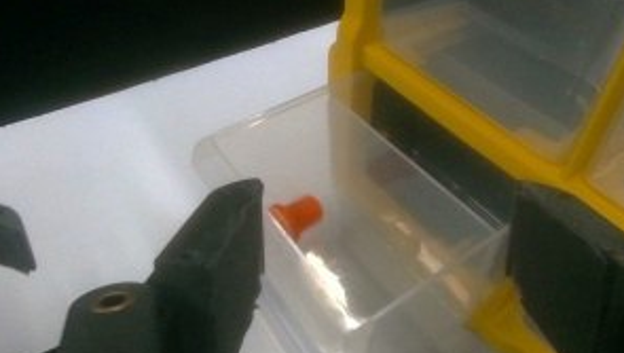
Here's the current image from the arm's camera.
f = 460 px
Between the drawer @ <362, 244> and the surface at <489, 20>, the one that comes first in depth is the surface at <489, 20>.
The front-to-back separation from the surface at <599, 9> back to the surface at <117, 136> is 240 millimeters.
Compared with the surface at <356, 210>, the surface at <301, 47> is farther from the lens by 197 millimeters.
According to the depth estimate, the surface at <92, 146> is 372 millimeters from the camera.
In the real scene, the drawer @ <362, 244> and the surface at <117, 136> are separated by 224 millimeters, point to point.
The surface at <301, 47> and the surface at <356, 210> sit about 252 millimeters from each other.
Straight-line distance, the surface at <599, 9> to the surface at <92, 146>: 352 millimeters.
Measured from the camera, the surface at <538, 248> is 84 millimeters away.
